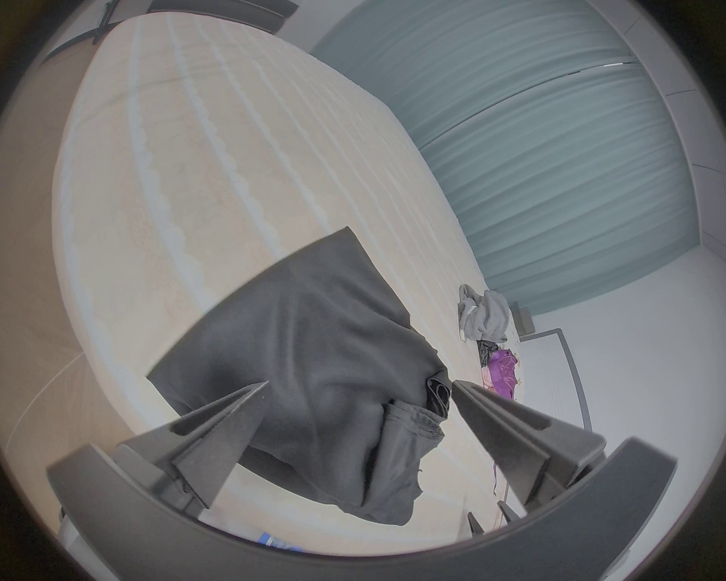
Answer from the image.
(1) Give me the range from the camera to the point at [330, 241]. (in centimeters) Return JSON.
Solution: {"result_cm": 20.7}
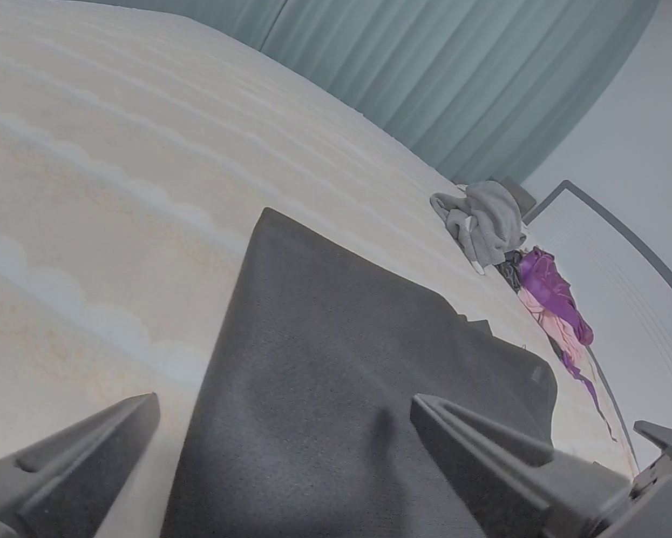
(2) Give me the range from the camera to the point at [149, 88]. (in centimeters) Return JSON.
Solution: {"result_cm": 20.6}
